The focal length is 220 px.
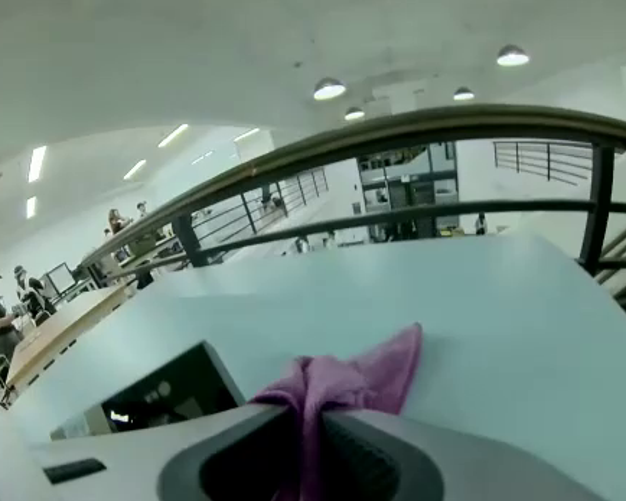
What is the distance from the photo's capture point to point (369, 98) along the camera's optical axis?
213.33 inches

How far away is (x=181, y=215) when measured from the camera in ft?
2.62

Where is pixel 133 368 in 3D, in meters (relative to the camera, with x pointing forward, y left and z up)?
(0.284, 0.328, -0.201)

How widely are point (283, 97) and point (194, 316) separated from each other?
201.09 inches

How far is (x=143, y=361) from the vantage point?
0.30 m

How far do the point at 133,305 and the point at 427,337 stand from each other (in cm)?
83.8

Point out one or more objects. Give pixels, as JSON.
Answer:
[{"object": "cloth", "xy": [341, 376]}]

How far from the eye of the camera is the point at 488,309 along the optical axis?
8.97 inches

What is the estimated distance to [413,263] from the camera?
38.3 centimetres

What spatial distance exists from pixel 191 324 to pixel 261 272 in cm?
21.7

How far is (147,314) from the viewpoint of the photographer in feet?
1.63

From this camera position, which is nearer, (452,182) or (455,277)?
(455,277)

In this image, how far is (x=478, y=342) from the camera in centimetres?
18.9

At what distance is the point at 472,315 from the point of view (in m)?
0.23

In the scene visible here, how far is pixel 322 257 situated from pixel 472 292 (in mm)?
326

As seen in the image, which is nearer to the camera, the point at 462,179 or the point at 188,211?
the point at 188,211

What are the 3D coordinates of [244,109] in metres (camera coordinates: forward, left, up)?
(3.539, 1.167, 2.542)

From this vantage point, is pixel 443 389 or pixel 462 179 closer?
pixel 443 389
